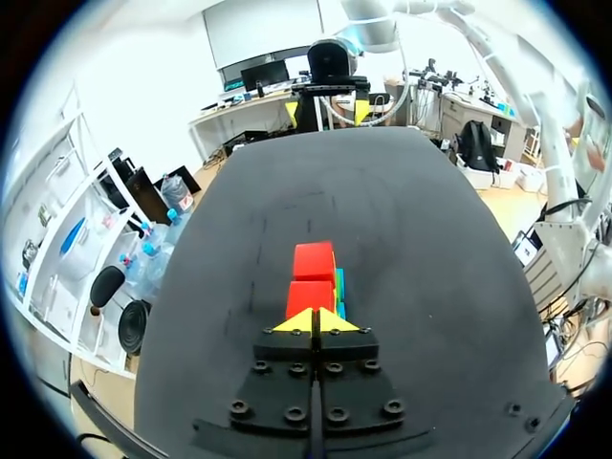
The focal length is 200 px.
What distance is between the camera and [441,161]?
0.441 metres

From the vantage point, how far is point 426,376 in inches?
6.47

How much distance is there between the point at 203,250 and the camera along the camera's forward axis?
1.146 feet

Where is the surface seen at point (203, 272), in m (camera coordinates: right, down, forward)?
(-0.199, 0.068, 0.314)

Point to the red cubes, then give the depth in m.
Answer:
(312, 277), 0.148 m

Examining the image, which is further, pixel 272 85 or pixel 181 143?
pixel 272 85

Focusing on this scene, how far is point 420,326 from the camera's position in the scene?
0.208 m

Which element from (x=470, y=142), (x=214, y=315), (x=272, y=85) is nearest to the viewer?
(x=214, y=315)

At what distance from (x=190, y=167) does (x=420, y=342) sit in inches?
116.24

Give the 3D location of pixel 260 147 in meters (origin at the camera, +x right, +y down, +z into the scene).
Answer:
(-0.189, -0.297, 0.632)

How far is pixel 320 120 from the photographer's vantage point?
7.110ft

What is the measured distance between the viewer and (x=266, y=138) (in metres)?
2.457

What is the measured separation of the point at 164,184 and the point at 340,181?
1.910m

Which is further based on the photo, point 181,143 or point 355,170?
point 181,143

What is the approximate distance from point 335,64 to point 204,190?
7.122 ft

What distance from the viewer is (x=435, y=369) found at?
16.7cm

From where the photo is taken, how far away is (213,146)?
2669 mm

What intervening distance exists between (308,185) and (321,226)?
127 millimetres
